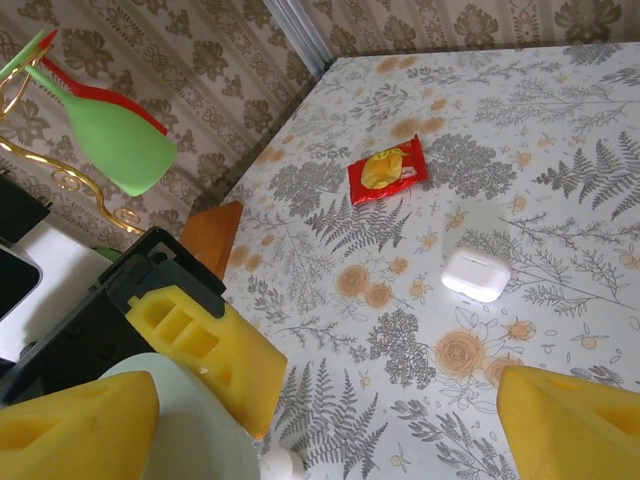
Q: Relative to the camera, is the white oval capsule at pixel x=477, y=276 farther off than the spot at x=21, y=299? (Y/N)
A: Y
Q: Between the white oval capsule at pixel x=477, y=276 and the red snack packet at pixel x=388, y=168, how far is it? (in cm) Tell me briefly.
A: Somewhere around 19.7 centimetres.
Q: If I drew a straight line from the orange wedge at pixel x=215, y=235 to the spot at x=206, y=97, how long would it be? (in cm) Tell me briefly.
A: Somewhere around 27.3 centimetres.
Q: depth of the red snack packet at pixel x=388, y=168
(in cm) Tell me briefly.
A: 49.3 centimetres.
